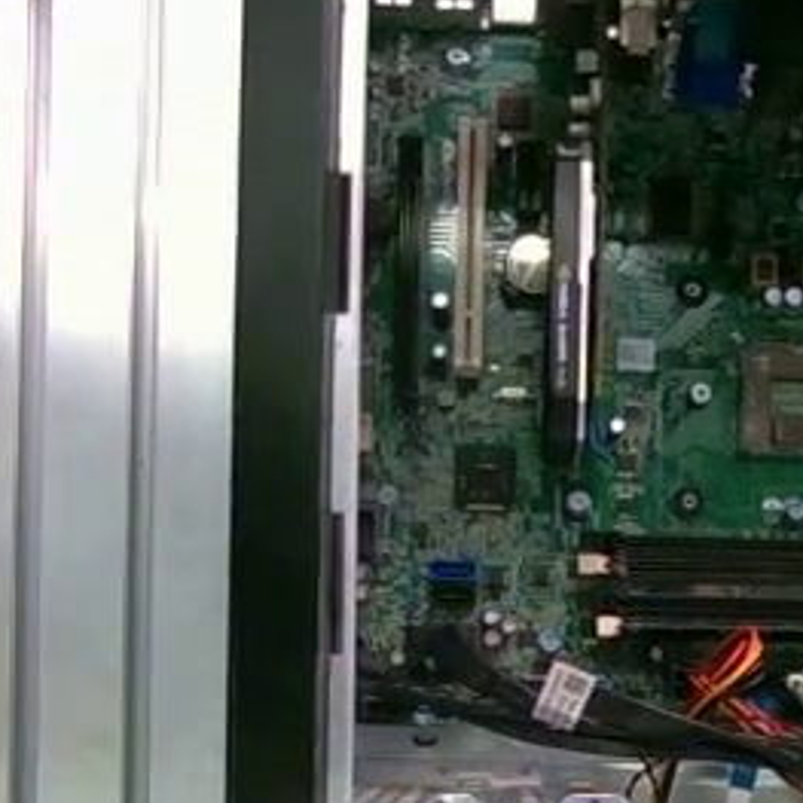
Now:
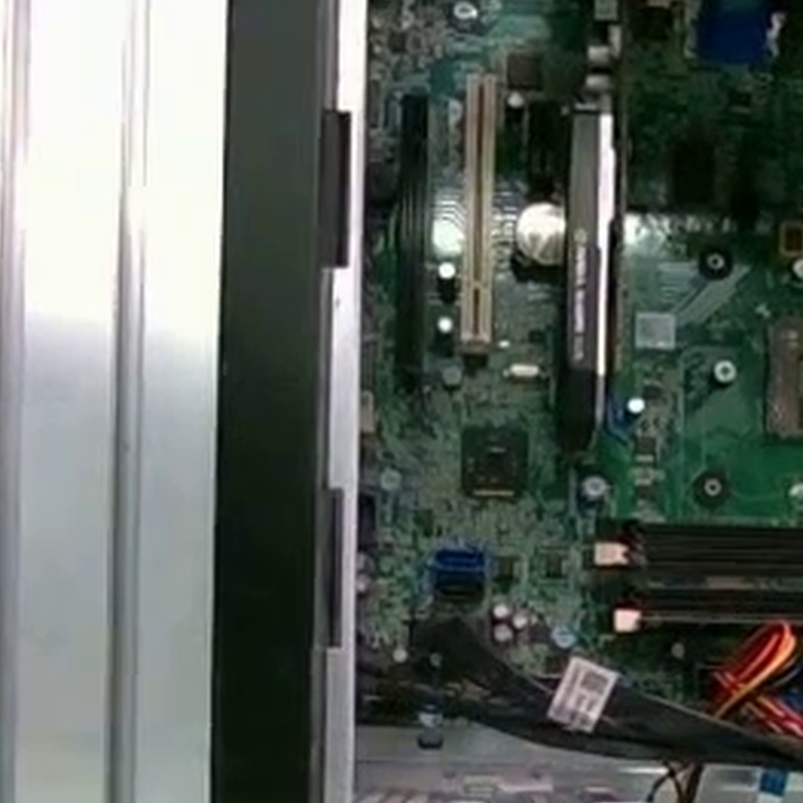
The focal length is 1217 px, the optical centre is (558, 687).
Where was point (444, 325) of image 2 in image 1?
[438, 351]
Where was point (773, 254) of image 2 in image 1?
[746, 283]
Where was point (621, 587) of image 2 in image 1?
[603, 595]
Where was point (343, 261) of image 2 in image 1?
[344, 291]
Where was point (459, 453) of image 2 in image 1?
[452, 469]
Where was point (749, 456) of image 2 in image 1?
[723, 472]
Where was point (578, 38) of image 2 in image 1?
[562, 84]
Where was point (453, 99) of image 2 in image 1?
[446, 139]
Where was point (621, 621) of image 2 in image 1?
[603, 626]
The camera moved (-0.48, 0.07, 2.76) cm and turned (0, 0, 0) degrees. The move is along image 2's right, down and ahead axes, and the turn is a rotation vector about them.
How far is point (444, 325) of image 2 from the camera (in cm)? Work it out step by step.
Same point in image 1: (438, 351)
Lens distortion: small
With the camera's turn undone = (438, 351) rotated by (0, 0, 0) degrees = (438, 351)
Parallax in y = 351 − 325 = 26 px
Pixels from centre = 351 − 687 = -336 px
Depth = (focal length × move down − pixels from centre × move ahead) / parallax = (1217 × 0.07 − (-336) × 2.76) / 26 = (85.19 − (-927.36)) / 26 = 1012.55 / 26 = 38.9 cm
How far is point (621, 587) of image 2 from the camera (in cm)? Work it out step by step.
Same point in image 1: (603, 595)
Lens distortion: small
With the camera's turn undone = (603, 595) rotated by (0, 0, 0) degrees = (603, 595)
Parallax in x = 603 − 621 = -18 px
Pixels from centre = 603 − 558 = 45 px
Depth = (focal length × move right − pixels from centre × move ahead) / parallax = (1217 × (-0.48) − 45 × 2.76) / (-18) = (-584.16 − 124.2) / (-18) = -708.36 / (-18) = 39.4 cm
